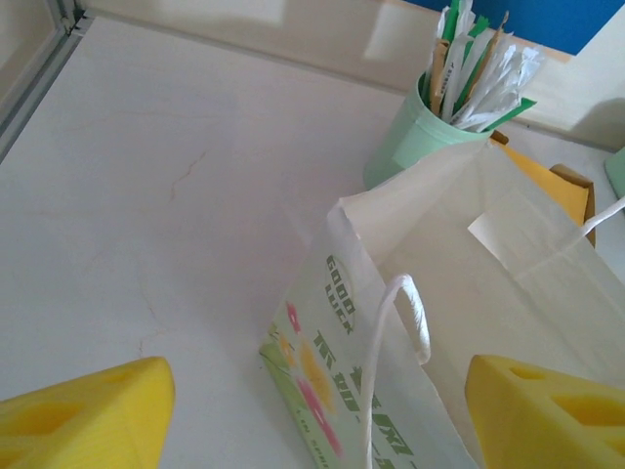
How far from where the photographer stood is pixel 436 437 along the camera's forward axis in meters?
0.143

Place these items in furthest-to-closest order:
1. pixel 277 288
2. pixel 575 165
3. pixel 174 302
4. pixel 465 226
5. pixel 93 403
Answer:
pixel 575 165
pixel 277 288
pixel 174 302
pixel 465 226
pixel 93 403

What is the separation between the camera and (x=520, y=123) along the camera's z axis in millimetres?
756

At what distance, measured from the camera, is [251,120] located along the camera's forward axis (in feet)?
1.786

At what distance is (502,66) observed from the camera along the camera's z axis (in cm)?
36.1

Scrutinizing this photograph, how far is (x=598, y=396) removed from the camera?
70 mm

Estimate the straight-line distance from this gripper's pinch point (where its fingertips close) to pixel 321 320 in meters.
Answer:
0.114

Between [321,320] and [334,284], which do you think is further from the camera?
[321,320]

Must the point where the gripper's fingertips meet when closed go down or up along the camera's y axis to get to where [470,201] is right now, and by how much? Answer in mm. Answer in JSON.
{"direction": "up", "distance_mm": 55}

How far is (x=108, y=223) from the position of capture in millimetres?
411

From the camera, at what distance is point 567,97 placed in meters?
0.703

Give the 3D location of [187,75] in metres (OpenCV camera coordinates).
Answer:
(-0.183, -0.232, 0.559)

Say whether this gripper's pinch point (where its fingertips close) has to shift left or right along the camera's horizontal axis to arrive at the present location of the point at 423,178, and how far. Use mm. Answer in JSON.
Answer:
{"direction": "right", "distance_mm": 60}

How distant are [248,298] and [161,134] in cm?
24.7

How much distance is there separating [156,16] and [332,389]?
2.102 ft

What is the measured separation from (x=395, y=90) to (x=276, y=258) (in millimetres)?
423

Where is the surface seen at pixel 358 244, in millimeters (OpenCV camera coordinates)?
(19, 4, 162)

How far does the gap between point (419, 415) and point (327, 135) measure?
1.559ft

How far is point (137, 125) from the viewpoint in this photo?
488mm

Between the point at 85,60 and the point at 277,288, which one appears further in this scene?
the point at 85,60

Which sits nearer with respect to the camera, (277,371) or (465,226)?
(465,226)

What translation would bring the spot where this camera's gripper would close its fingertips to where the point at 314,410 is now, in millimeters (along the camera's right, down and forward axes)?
(0, 96, 189)

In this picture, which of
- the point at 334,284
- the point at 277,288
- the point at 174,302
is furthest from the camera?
the point at 277,288

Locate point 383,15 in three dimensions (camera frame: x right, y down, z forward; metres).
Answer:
(0.110, -0.343, 0.597)

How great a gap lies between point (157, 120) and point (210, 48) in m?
0.183

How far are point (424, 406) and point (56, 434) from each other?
0.397 ft

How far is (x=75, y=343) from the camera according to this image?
0.345m
